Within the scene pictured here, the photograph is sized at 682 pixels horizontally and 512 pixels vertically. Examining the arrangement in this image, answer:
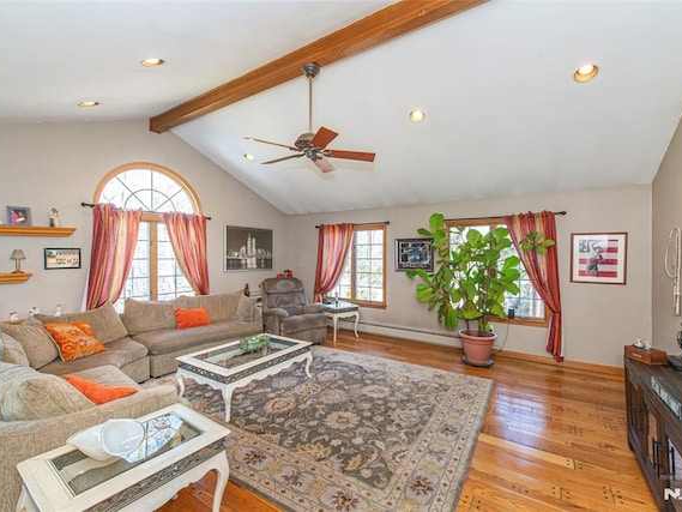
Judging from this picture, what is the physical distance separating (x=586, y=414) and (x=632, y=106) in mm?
2985

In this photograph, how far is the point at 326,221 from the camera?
6617mm

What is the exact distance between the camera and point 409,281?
556 centimetres

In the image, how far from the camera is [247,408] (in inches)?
122

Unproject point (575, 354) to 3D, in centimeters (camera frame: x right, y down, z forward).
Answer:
(322, 135, 409)

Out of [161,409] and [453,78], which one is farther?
[453,78]

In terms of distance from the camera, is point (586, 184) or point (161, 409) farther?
point (586, 184)

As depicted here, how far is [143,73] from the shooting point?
293 centimetres

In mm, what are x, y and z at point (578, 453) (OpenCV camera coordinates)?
(1861, 1547, 2333)

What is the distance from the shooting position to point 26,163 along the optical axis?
3.83m

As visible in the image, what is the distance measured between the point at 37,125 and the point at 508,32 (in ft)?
17.2

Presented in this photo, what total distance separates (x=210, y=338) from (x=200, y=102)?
3.12 meters

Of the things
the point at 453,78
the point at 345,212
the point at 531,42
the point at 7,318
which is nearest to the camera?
the point at 531,42

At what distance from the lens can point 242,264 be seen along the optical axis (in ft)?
20.4

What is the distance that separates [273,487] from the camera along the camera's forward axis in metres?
2.08

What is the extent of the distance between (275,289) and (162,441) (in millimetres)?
4138

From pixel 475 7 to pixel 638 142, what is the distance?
8.04ft

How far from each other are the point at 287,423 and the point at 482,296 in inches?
118

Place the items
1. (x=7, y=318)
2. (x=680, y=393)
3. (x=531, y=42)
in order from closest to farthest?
(x=680, y=393) → (x=531, y=42) → (x=7, y=318)

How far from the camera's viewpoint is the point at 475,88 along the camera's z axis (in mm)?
3009

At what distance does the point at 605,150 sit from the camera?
3.39 m

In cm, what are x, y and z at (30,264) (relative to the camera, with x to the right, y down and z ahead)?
(-372, 10, 388)
